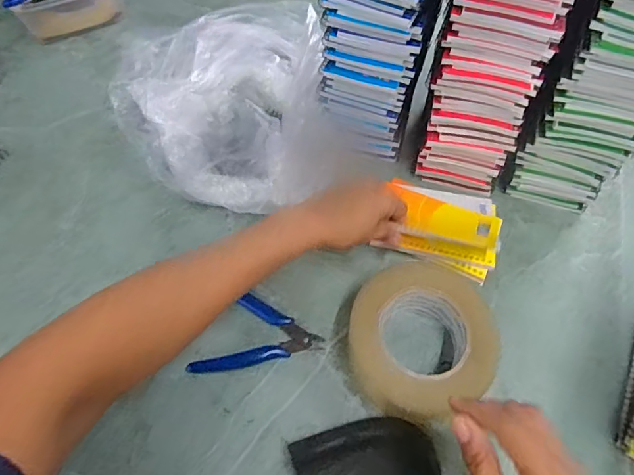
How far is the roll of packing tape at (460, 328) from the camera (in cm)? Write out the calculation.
Edge pixels: (423, 260), (423, 423)
Real size ≈ 14.5 cm
Apparent size = 423 − 260 = 163 px
Focal length ≈ 460 px
Depth = focal length × real size ÷ apparent size = 460 × 14.5 ÷ 163 = 40.9 cm
